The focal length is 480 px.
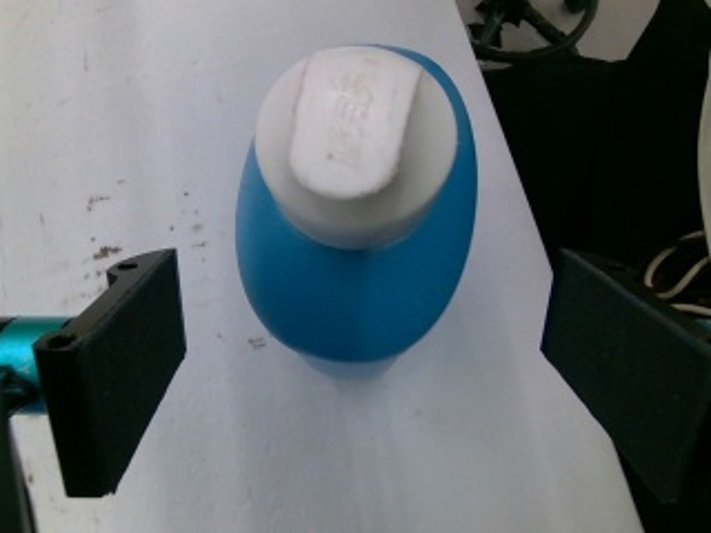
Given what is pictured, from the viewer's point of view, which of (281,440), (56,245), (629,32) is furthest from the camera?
(629,32)

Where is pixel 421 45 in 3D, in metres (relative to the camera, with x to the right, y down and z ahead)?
(0.041, -0.139, 0.305)

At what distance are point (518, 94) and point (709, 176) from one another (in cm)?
15.1

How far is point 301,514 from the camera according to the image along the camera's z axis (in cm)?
24.2

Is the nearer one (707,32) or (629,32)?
(707,32)

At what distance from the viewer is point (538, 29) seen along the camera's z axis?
93.6 centimetres

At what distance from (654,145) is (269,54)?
0.956ft

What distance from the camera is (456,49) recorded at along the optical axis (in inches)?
12.00

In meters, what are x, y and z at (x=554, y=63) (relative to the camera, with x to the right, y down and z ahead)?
(0.171, -0.176, 0.428)

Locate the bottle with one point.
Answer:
[356,212]

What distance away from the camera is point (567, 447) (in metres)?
0.25

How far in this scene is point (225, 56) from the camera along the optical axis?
0.30 meters

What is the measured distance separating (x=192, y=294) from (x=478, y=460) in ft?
0.58

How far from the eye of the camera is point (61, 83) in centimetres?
29.7

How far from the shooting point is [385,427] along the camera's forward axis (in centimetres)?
25.2

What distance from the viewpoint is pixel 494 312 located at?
267mm

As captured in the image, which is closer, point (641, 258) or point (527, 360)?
point (527, 360)

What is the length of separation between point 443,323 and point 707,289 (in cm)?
22.0
